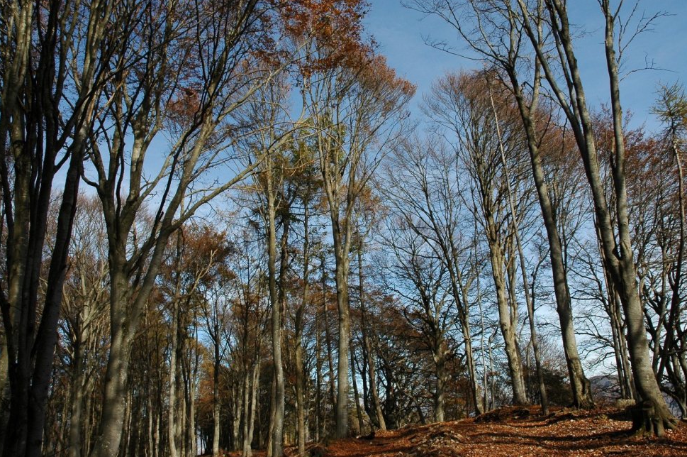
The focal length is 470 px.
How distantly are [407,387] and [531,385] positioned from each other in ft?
22.7

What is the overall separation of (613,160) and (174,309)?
1221 cm

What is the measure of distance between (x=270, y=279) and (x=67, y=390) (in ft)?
37.9

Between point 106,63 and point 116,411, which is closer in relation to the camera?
point 106,63

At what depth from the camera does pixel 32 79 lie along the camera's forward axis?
228cm

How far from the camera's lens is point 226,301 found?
19.4 meters

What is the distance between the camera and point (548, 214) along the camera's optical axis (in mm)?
8819

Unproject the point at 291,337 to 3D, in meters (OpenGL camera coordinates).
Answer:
(-2.77, -5.74, -25.00)

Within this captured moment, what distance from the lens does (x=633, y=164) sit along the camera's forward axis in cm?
1384

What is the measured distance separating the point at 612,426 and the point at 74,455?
11.2 metres

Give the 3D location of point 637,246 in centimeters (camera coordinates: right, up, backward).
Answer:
(914, -56, -1460)

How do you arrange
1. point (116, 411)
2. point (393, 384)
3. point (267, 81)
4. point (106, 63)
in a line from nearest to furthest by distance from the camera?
point (106, 63)
point (116, 411)
point (267, 81)
point (393, 384)

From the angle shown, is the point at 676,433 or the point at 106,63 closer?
the point at 106,63

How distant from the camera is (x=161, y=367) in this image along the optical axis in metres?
23.2

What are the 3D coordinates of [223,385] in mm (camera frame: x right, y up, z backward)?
(-8318, -10895, -32941)

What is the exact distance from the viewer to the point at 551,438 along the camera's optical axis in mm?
7034

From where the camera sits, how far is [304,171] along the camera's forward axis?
595 inches

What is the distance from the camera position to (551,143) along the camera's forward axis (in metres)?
14.6

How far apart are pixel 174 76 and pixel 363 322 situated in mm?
13590

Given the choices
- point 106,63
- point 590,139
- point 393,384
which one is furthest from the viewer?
point 393,384

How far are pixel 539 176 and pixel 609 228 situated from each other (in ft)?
7.74

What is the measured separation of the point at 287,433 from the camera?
36461 millimetres

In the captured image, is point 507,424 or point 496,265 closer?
point 507,424
